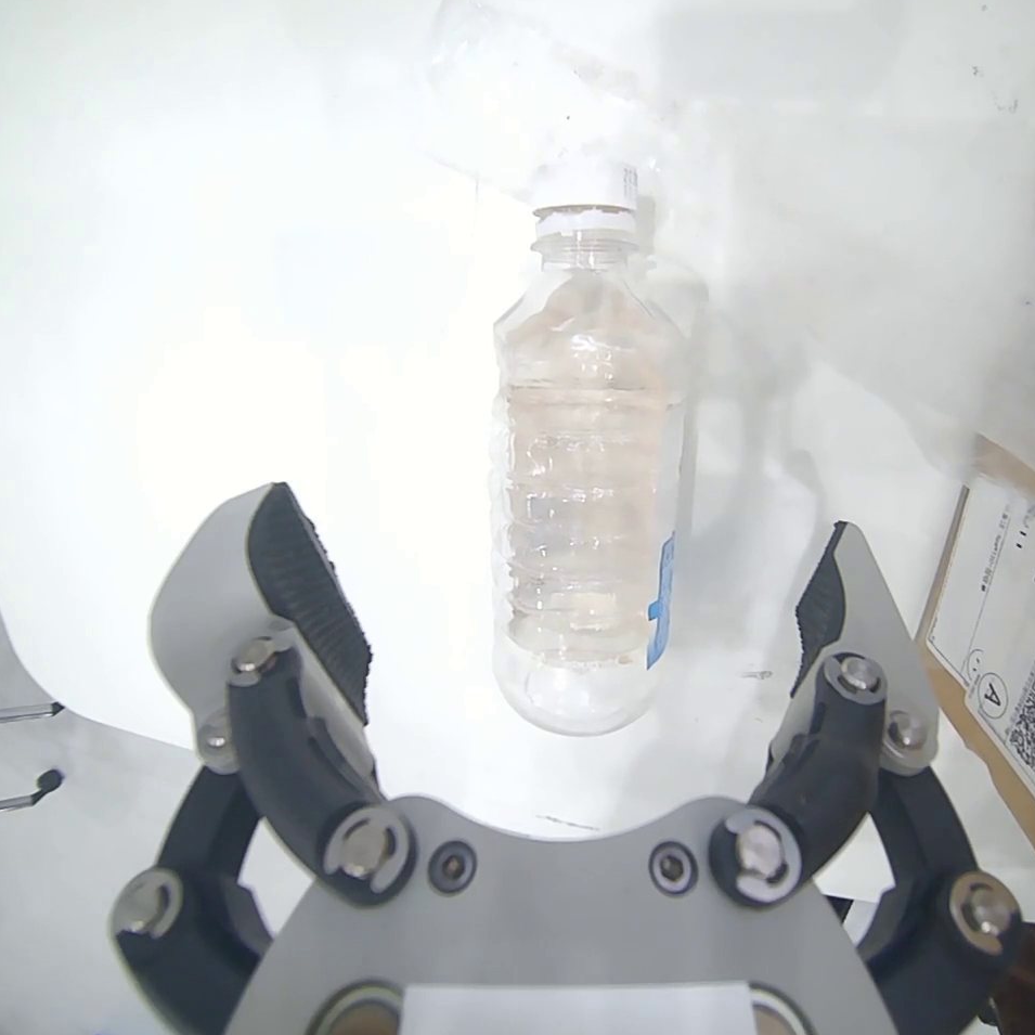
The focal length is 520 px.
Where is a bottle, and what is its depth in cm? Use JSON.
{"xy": [590, 408], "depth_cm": 14.2}
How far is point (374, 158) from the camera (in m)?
0.178
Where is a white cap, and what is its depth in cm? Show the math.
Pixel: (584, 193)
Edge pixels: (532, 197), (637, 192)
Span in pixels = √((637 − 532)² + (197 − 192)²) = 105 px
True span ≈ 2.7 cm
Distance = focal length × true span ÷ span in pixels = 520 × 2.7 ÷ 105 = 13.4 cm
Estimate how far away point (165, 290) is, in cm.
20.5
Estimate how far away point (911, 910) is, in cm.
6.6
